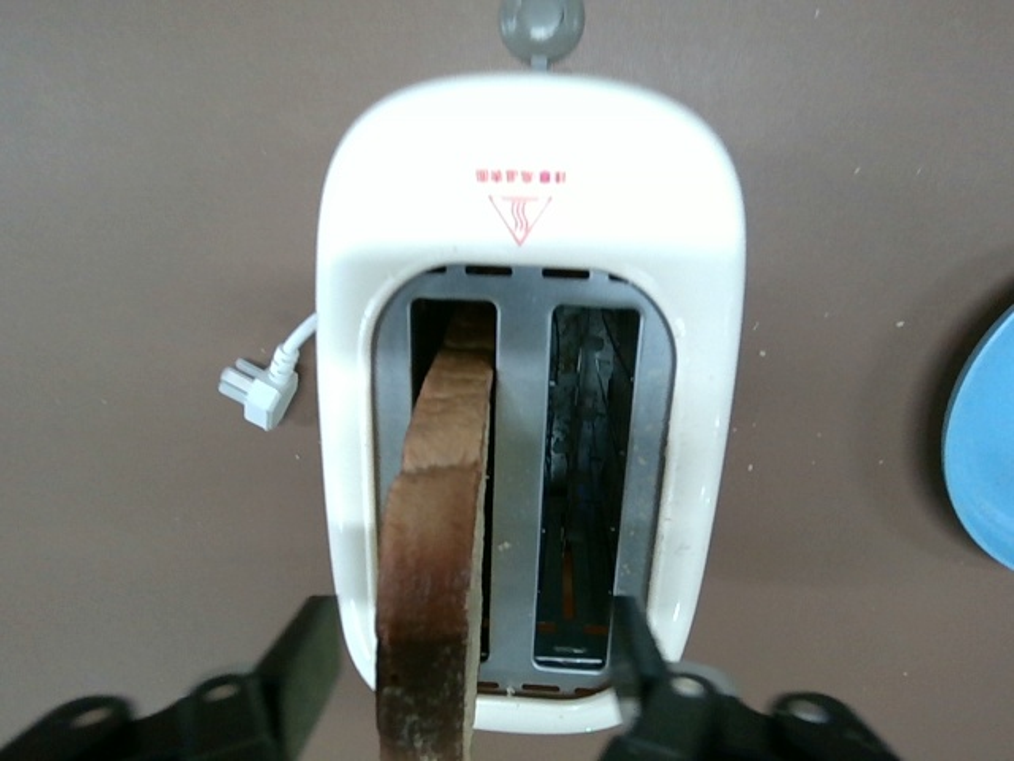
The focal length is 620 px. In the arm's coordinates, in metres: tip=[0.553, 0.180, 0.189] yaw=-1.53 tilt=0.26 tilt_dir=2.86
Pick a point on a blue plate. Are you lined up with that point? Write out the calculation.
Blue plate: at (979, 413)
Spot straight below the gripper: (473, 619)
Offset right in the image ~ 0.248 m
Offset up in the image ~ -0.013 m, ignoring height (the point only appears above the landing spot because of the viewpoint)
Image right, in the arm's axes = (cos(yaw), sin(yaw)) = (cos(-1.53), sin(-1.53)) = (0.041, -0.999)
Image up, in the arm's axes = (-sin(yaw), cos(yaw)) = (0.999, 0.041)
Move = offset right * image right + offset up * image up = 0.248 * (0.041, -0.999) + (-0.013) * (0.999, 0.041) = (-0.003, -0.248) m
Goal = tip + move = (0.553, 0.180) + (-0.003, -0.248) = (0.550, -0.068) m
Length of the move = sqrt((-0.003)**2 + (-0.248)**2) = 0.248 m
Lined up (within 0.02 m)? 0.248 >= 0.02, so no
